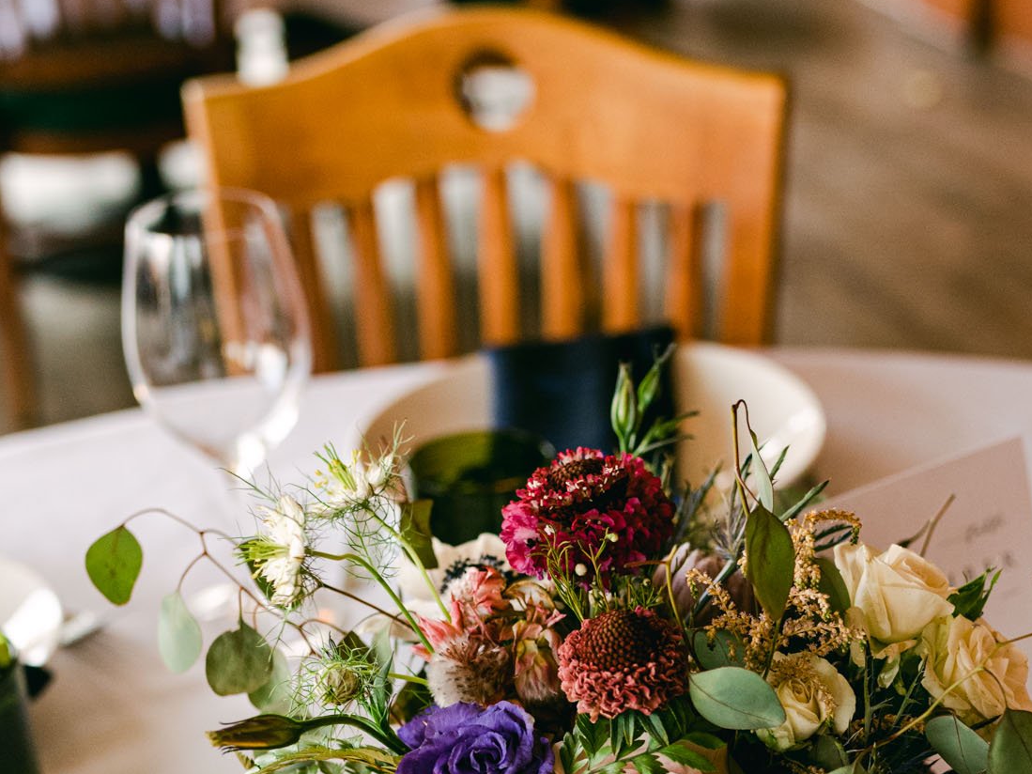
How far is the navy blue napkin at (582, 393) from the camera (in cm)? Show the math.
Endpoints: (490, 358), (675, 336)
Physical size ≈ 10.4 cm
Size in pixels = √((675 − 490)² + (358 − 336)²) = 186 px
Focal length ≈ 1900 px
Depth = focal length × physical size / size in pixels = 1900 × 10.4 / 186 = 106.2 cm
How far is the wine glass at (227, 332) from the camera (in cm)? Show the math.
Endpoints: (235, 190), (235, 474)
Physical size ≈ 15.5 cm
Size in pixels = 474 − 190 = 284 px
Depth = focal length × physical size / size in pixels = 1900 × 15.5 / 284 = 103.7 cm
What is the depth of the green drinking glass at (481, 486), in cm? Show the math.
Endpoints: (409, 457), (552, 457)
Physical size ≈ 6.9 cm
Size in pixels = 552 − 409 = 143 px
Depth = focal length × physical size / size in pixels = 1900 × 6.9 / 143 = 91.7 cm
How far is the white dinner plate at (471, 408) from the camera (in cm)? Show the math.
Endpoints: (369, 417), (821, 450)
Physical size ≈ 26.7 cm
Size in pixels = √((821 − 369)² + (450 − 417)²) = 453 px
Depth = focal length × physical size / size in pixels = 1900 × 26.7 / 453 = 112.0 cm
